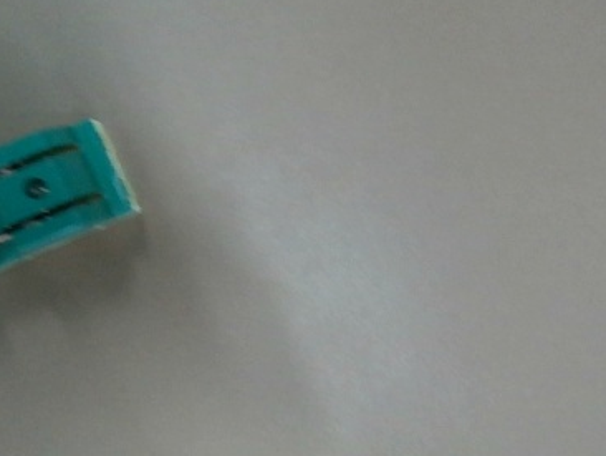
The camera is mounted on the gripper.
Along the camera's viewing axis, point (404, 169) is 33 cm out.
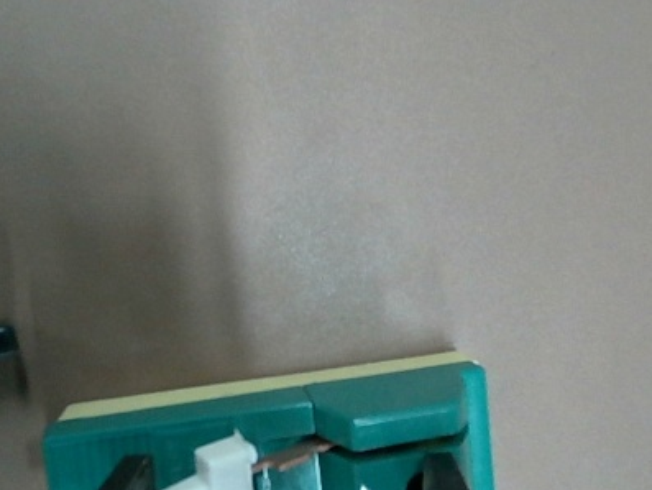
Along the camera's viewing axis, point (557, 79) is 21 cm out.
